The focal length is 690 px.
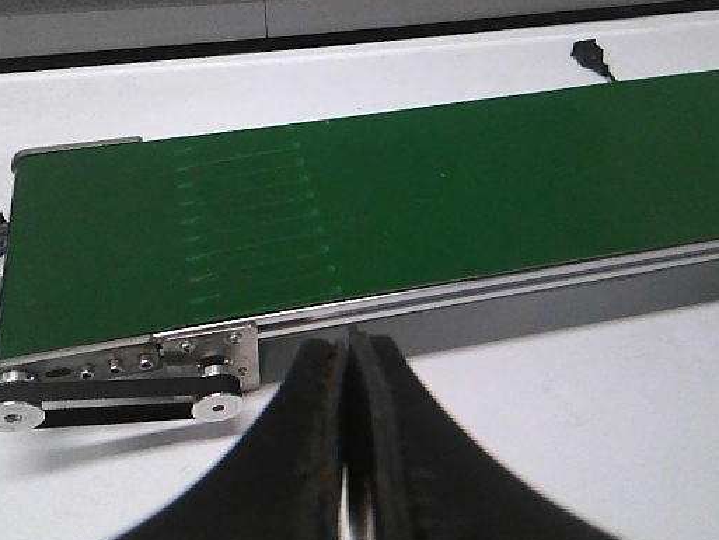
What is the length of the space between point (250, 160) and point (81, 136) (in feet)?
0.609

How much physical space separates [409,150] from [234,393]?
0.192 metres

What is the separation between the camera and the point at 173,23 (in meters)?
0.583

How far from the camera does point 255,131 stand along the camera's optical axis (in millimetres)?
453

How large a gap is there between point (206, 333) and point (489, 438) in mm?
172

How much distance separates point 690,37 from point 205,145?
49.7 centimetres

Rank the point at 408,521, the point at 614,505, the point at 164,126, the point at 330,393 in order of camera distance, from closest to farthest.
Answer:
the point at 408,521 → the point at 330,393 → the point at 614,505 → the point at 164,126

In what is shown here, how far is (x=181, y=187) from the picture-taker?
41.8 cm

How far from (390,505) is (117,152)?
405mm

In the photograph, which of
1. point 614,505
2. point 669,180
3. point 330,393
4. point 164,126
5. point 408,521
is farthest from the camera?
point 164,126

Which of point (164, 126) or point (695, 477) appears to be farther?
point (164, 126)

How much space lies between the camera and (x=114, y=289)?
369 millimetres

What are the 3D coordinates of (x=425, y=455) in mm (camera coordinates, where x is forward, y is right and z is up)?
(82, 8, -21)

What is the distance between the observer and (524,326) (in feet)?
1.457

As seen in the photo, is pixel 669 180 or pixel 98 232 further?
pixel 669 180

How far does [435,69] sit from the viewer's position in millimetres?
613

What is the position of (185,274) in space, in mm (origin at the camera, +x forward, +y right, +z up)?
(378, -96, -2)

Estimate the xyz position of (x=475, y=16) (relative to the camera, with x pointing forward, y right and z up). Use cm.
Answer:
(64.5, 11.1, 24.1)

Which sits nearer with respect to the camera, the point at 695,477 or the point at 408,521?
the point at 408,521

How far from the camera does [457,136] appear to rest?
458mm

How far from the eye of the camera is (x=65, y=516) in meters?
0.364

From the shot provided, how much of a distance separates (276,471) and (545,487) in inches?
13.47

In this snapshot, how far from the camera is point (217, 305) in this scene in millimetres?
366
